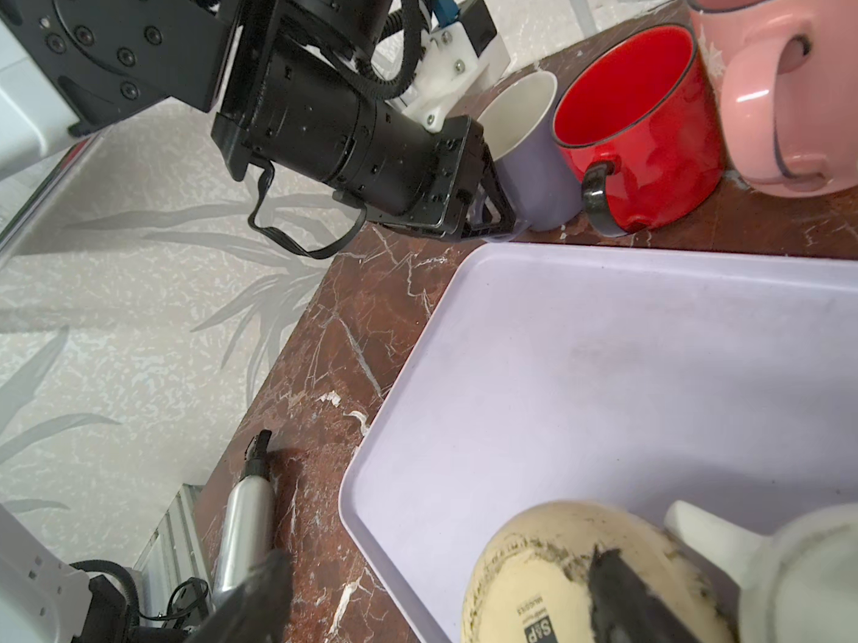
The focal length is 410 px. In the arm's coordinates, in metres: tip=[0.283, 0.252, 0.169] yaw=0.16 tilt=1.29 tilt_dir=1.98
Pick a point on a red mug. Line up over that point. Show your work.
Red mug: pixel (635, 126)
Spot straight below the gripper: (568, 613)
Error right in the image ≈ 0.091 m
Error up in the image ≈ 0.204 m
Image right, in the arm's axes = (cos(yaw), sin(yaw)) = (cos(0.16), sin(0.16)) = (0.987, 0.159)
Image up, in the arm's axes = (-sin(yaw), cos(yaw)) = (-0.159, 0.987)
Move = error right × image right + error up × image up = 0.091 × (0.987, 0.159) + 0.204 × (-0.159, 0.987) = (0.057, 0.216) m
Goal = tip + move = (0.283, 0.252) + (0.057, 0.216) = (0.340, 0.468) m
Length of the move = √(0.057² + 0.216²) = 0.223 m
Lined up before the move (within 0.02 m)? 0.223 ≥ 0.02, so no
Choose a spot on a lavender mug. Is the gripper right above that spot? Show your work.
Lavender mug: pixel (530, 156)
Spot straight below the gripper: (568, 613)
Error right in the image ≈ 0.031 m, after correcting for the viewing angle (in raw pixels, the point is left of the landing spot)
Error up in the image ≈ 0.266 m
Image right, in the arm's axes = (cos(yaw), sin(yaw)) = (cos(0.16), sin(0.16)) = (0.987, 0.159)
Image up, in the arm's axes = (-sin(yaw), cos(yaw)) = (-0.159, 0.987)
Move = error right × image right + error up × image up = 0.031 × (0.987, 0.159) + 0.266 × (-0.159, 0.987) = (-0.012, 0.267) m
Goal = tip + move = (0.283, 0.252) + (-0.012, 0.267) = (0.271, 0.519) m
Length of the move = √((-0.012)² + 0.267²) = 0.267 m
Lined up (within 0.02 m)? 0.267 ≥ 0.02, so no
